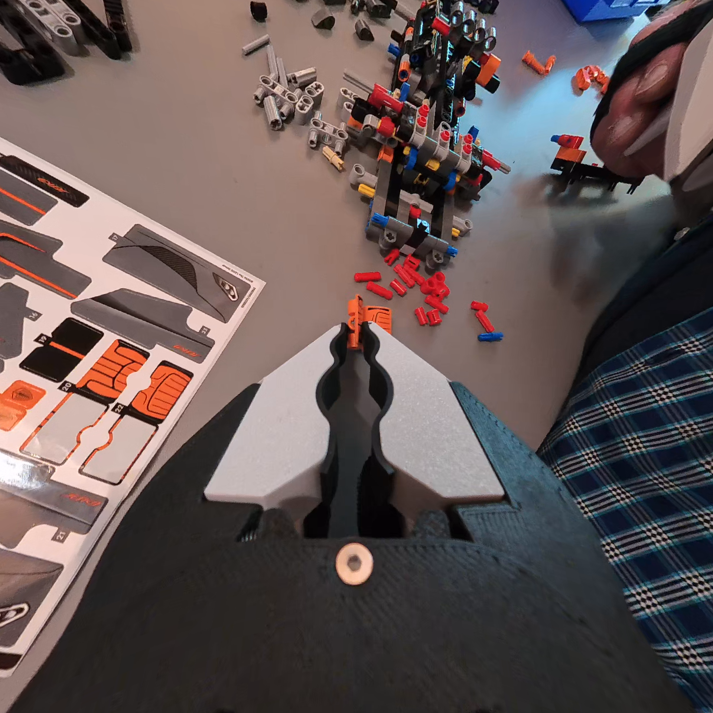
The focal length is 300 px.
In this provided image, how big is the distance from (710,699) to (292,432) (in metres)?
0.19

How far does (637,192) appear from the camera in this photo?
0.31 meters

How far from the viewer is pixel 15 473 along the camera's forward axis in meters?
0.10

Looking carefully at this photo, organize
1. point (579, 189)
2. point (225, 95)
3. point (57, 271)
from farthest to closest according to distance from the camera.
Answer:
point (579, 189)
point (225, 95)
point (57, 271)

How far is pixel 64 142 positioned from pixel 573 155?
0.33 metres

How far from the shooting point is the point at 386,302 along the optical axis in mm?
173

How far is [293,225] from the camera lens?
0.17m

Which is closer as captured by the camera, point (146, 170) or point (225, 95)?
point (146, 170)

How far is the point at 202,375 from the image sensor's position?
0.431ft

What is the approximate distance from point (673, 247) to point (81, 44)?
383mm

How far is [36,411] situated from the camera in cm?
10.8

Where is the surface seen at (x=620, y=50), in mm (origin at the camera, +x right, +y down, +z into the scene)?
(343, -397, 388)

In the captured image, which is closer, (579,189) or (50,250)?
(50,250)

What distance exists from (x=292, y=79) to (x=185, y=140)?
0.08 m

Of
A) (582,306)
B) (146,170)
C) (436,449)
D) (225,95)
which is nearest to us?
(436,449)

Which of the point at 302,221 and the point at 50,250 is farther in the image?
the point at 302,221

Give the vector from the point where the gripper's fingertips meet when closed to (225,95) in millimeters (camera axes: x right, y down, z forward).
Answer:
(-75, -134, 20)

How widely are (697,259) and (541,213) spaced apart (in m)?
0.10

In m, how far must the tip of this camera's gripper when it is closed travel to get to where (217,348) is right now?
0.07

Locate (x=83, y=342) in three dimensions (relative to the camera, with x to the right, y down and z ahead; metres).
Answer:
(-0.108, -0.005, 0.118)

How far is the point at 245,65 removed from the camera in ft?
0.59

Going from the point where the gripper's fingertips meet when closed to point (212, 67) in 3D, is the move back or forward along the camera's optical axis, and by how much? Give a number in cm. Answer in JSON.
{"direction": "forward", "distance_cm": 2.1}

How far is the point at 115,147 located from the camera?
0.14 m

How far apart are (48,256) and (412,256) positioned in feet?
0.57

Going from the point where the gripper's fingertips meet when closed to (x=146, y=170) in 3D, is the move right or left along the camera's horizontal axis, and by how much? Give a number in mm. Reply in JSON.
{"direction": "left", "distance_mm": 102}

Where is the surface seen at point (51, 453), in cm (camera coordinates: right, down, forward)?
(-10.8, 3.4, 10.6)

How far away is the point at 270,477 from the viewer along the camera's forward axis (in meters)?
0.07
